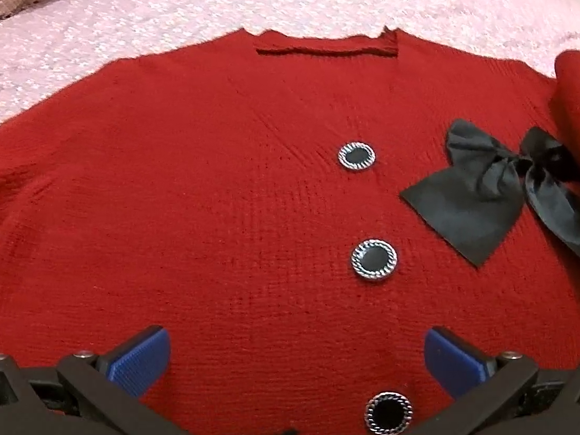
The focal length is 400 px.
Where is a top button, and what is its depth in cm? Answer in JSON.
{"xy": [357, 155], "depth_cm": 22.5}
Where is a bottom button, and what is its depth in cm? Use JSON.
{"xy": [388, 414], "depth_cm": 15.3}
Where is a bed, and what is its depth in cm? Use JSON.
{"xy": [98, 39], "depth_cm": 33.6}
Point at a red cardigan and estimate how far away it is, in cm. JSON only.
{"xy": [204, 203], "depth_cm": 20.1}
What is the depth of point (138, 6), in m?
0.38
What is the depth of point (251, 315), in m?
0.17
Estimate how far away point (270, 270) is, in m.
0.18
